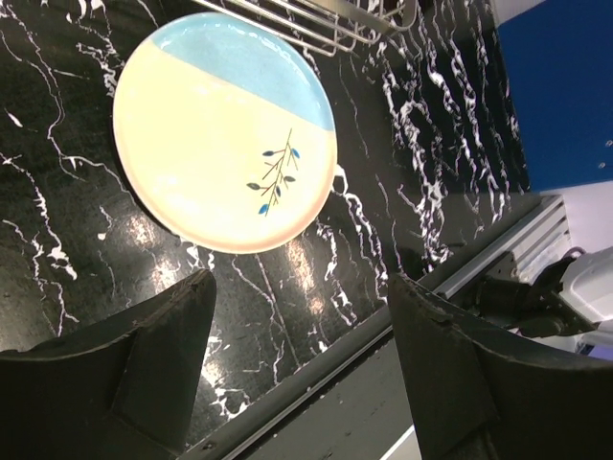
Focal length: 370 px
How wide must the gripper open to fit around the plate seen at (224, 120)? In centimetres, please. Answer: The plate seen at (224, 120): about 20.8 cm.
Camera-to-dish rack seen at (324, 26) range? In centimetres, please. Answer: Maybe 39.8 cm.
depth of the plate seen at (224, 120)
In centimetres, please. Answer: It's roughly 32.8 cm from the lens.
